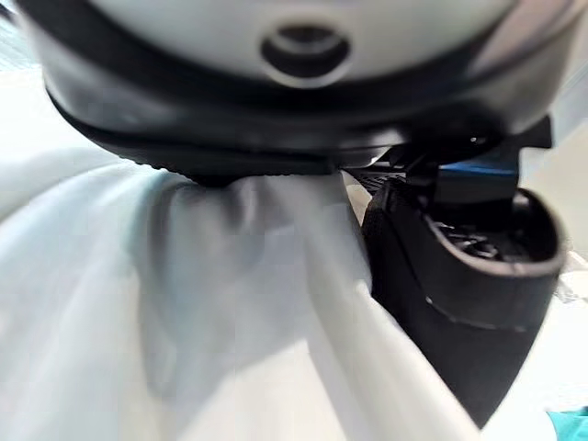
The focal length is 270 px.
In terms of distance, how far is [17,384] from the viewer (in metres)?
0.06

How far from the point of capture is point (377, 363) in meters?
0.06

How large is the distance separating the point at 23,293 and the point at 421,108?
11.0cm

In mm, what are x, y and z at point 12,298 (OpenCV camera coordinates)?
(-82, 17, 74)

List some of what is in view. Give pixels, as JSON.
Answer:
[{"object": "white cloth", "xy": [229, 303]}]

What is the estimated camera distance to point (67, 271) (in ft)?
0.26

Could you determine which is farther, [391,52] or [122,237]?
[122,237]

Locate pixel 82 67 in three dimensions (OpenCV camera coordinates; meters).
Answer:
(-0.031, -0.023, 0.037)

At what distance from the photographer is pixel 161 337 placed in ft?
0.23

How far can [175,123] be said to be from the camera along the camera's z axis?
48mm

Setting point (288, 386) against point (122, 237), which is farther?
point (122, 237)

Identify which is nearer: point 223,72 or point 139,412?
point 223,72

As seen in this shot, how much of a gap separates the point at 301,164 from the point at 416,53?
0.03m

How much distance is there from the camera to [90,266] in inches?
3.15

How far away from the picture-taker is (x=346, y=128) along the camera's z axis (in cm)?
4.9

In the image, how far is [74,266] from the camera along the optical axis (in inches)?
3.17

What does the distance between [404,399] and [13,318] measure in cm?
9.9

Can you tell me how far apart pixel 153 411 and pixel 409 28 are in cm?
8.5
